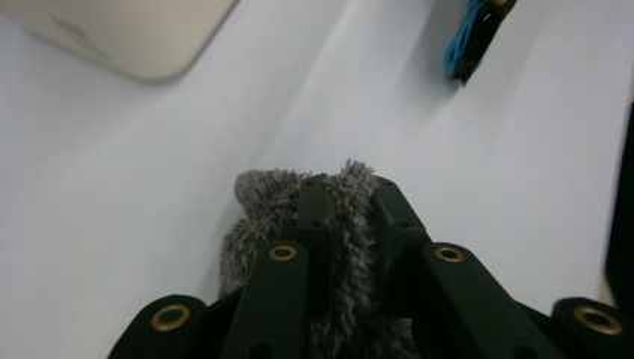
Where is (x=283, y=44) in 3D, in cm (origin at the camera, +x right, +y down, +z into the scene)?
(-2.8, -11.3, 27.0)

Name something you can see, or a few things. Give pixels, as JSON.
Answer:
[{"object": "fur", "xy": [352, 186]}]

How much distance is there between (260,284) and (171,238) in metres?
0.188

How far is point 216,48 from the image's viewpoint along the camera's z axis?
0.269 m

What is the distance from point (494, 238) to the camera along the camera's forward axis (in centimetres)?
22.2

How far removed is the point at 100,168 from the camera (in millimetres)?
240

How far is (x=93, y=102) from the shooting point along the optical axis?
0.256 m

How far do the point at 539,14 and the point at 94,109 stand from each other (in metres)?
0.375

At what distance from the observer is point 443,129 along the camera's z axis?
24.6cm

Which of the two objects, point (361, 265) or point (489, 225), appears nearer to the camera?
point (361, 265)

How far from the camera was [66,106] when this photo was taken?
255 millimetres

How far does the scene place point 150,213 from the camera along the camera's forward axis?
23.0 centimetres

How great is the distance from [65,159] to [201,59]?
12.9cm

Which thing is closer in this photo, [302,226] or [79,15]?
[302,226]

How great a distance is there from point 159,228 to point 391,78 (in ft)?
0.681

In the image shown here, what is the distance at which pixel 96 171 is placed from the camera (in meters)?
0.240

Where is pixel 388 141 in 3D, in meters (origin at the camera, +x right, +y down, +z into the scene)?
(0.053, -0.029, 0.243)

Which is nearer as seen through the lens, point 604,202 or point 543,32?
point 604,202
